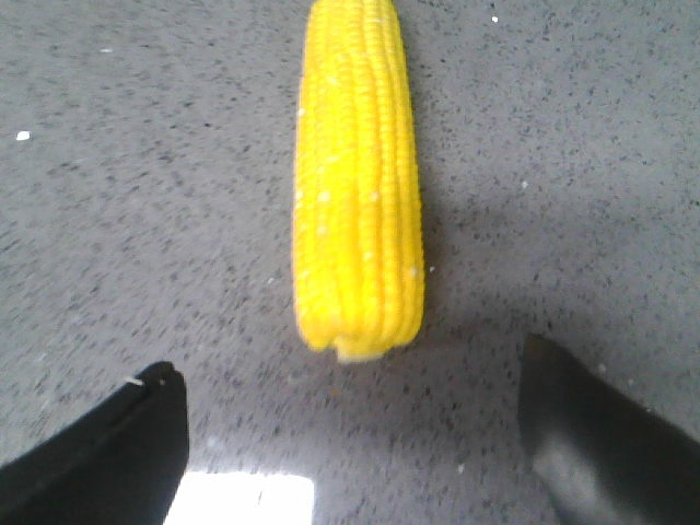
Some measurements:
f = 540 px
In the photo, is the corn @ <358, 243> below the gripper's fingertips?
No.
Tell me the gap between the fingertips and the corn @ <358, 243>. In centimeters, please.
About 8.6cm.
